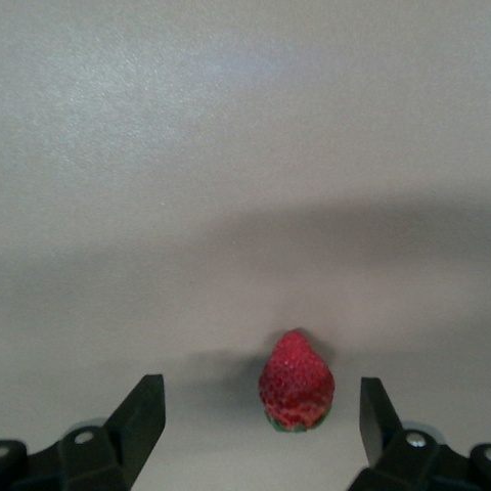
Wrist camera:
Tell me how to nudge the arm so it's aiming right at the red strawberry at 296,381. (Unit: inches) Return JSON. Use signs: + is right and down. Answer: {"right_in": 0.5, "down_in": -0.3}
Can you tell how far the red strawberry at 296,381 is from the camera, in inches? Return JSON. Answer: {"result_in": 6.2}
